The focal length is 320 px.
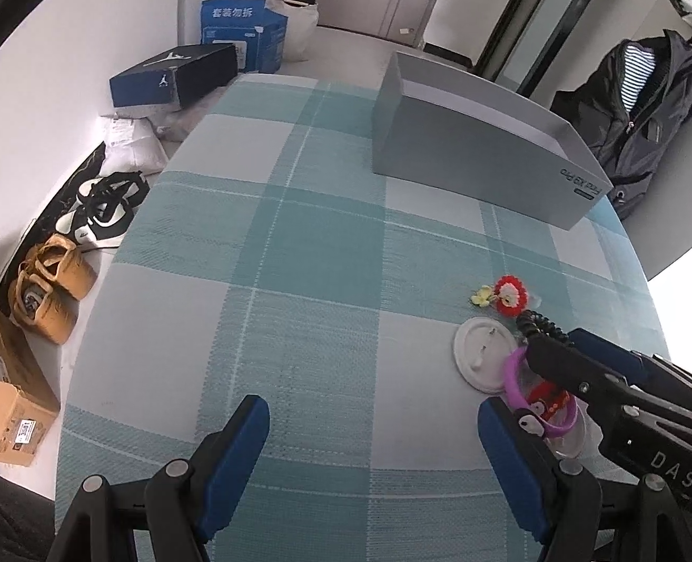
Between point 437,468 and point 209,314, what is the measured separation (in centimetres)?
12.3

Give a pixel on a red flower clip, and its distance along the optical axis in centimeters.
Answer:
[511, 291], 16.4 centimeters

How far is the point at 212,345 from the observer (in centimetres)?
13.1

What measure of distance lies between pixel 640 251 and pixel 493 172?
17.05 inches

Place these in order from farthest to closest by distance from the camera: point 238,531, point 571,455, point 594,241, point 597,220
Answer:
point 597,220
point 594,241
point 571,455
point 238,531

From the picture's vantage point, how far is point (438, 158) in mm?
195

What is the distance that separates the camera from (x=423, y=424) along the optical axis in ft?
0.43

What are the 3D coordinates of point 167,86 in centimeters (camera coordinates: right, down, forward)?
(-46.1, -51.3, 63.0)

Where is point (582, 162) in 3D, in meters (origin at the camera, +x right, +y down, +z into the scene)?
(0.202, -0.113, 0.217)

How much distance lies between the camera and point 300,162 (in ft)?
0.67

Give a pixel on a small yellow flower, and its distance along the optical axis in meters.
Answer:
(483,294), 0.170 meters

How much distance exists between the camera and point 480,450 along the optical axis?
0.13 metres

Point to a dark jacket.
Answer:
(645, 103)

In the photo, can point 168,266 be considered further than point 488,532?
Yes

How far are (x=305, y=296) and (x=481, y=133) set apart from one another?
143 mm

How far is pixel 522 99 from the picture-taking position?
0.744 ft

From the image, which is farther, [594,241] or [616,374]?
[594,241]

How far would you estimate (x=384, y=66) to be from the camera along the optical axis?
57.61 inches

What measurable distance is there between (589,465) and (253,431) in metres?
0.19

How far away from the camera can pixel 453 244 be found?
19.1cm
